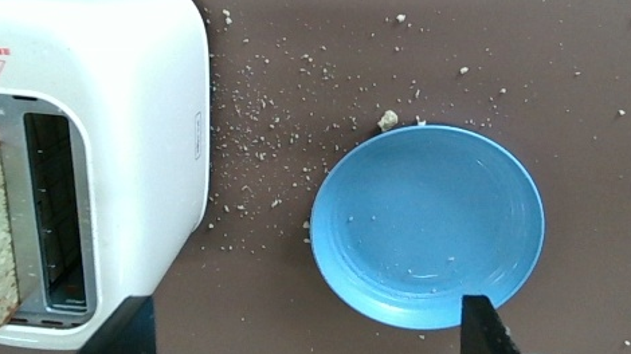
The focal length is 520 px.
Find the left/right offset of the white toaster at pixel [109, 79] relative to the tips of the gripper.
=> 11.2 centimetres left.
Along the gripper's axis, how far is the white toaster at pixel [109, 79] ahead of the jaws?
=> 11.3 centimetres.
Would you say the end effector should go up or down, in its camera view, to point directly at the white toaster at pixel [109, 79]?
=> Up.
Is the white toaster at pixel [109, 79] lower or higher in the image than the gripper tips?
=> Higher.
